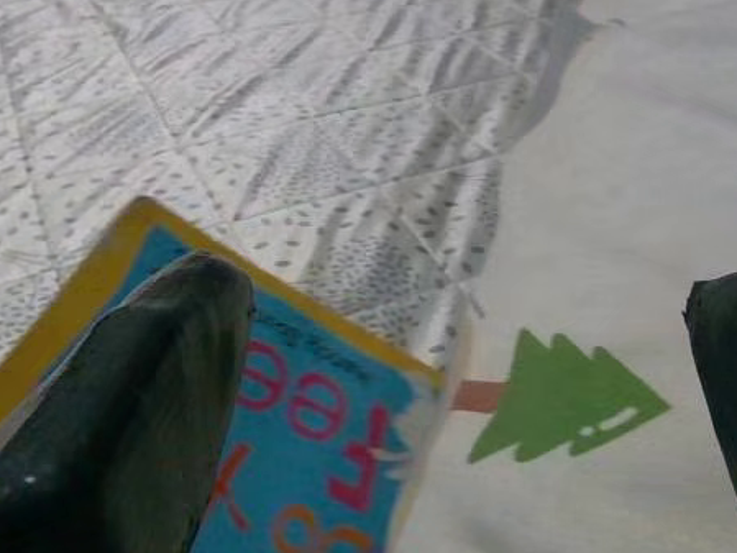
<question>Looking at this photo, is the surface at (x=483, y=292) or the surface at (x=488, y=127) farther from where the picture was taken?</question>
<answer>the surface at (x=488, y=127)</answer>
<question>From the camera, how far is the surface at (x=522, y=368)?</question>
<answer>0.167 metres</answer>
<question>the depth at the surface at (x=448, y=237)?</question>
<answer>0.380 metres</answer>
